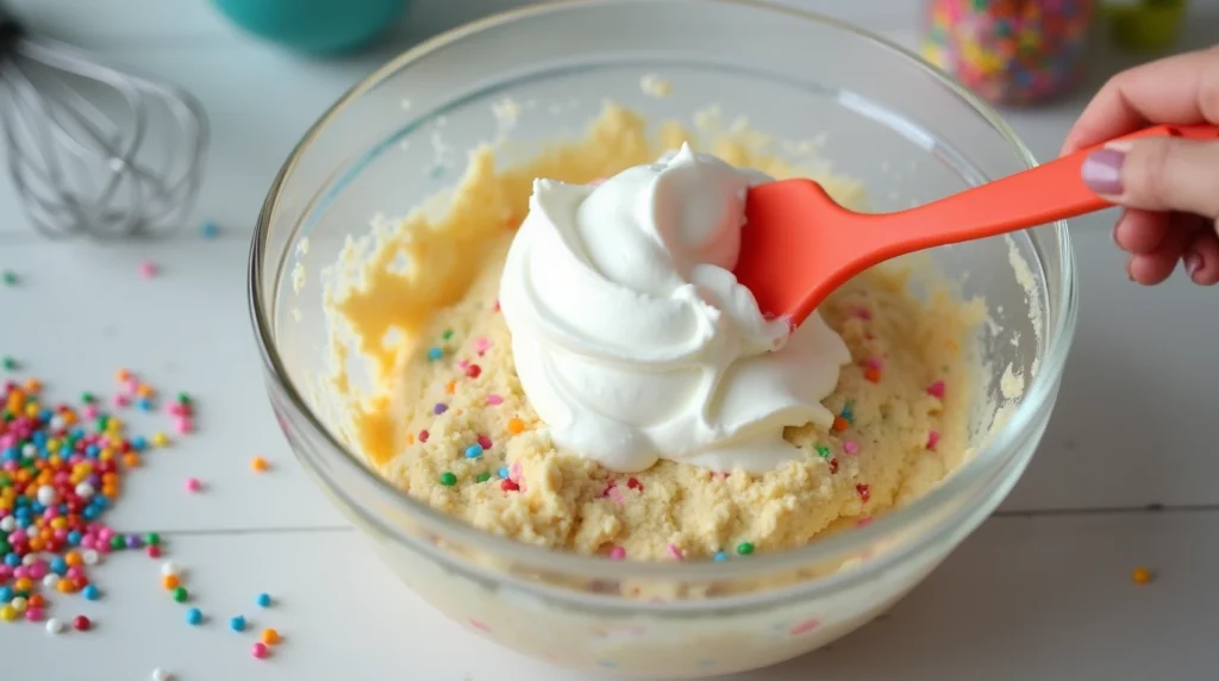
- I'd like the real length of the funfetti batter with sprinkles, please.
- 17.5 cm
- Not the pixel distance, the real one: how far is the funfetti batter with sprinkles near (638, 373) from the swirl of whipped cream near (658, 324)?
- 1.5 cm
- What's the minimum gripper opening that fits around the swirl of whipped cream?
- 10.0 cm
